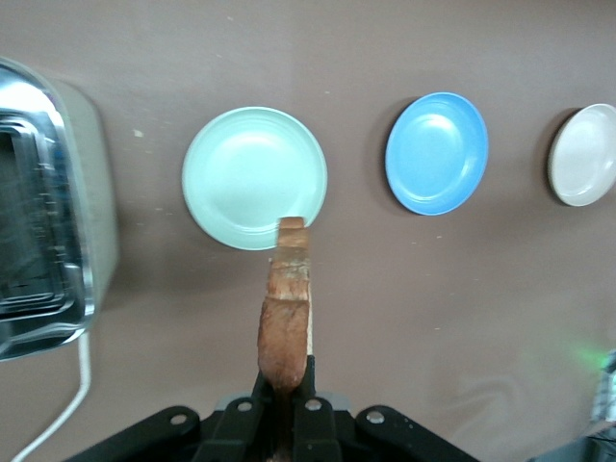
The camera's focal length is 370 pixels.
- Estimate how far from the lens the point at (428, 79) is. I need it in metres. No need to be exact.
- approx. 0.59m
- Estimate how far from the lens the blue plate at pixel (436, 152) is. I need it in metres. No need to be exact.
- approx. 0.62m
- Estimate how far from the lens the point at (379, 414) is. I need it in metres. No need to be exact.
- approx. 0.11m
